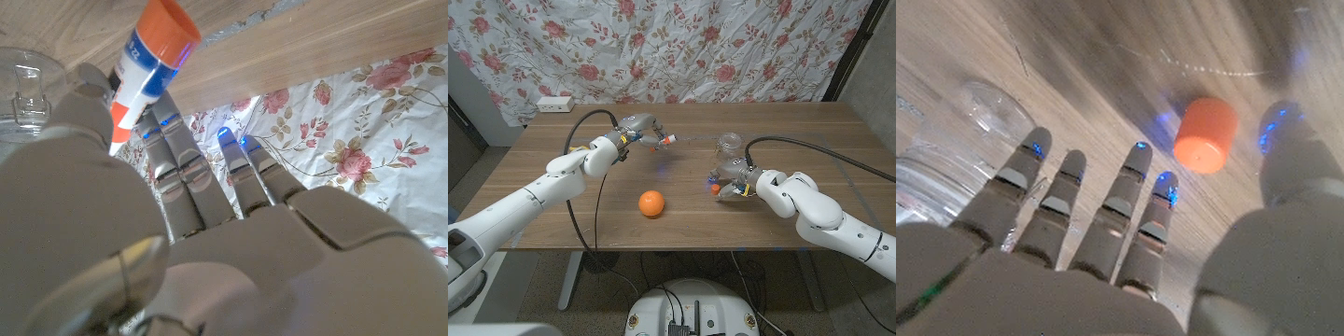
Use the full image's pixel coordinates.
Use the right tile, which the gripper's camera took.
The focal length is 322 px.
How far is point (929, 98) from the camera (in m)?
0.285
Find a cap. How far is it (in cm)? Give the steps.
Location: (1200, 136)
Edge pixels: (1180, 126), (1233, 144)
Apparent size = √((1233 − 1180)² + (144 − 126)²) = 56 px
Actual size ≈ 2.5 cm
Depth = focal length × actual size / apparent size = 322 × 2.5 / 56 = 14.4 cm
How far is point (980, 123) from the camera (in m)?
0.263
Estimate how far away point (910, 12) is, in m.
0.198
